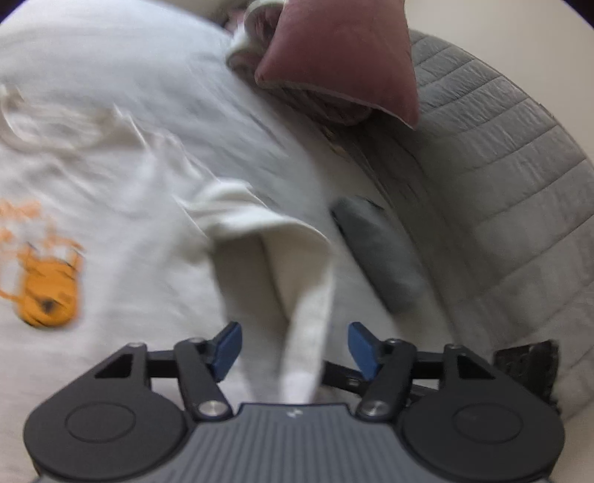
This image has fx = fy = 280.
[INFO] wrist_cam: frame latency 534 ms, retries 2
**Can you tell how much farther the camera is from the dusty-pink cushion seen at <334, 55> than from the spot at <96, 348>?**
361 mm.

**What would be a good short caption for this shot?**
Gripper reaching toward a white shirt

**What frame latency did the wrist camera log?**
534 ms

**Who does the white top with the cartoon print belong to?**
The photo doesn't show who owns it, so I can't tell.

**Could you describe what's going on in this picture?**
A white garment with an orange cartoon print is spread out on a greyish surface, with part of it bunched up near a dark gripper with blue tips. Further back are a pink cushion, a rolled-up textile and a grey quilted surface. The view is rather blurry and tilted.

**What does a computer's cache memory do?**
It keeps frequently used data close to the processor so it can be reached faster.

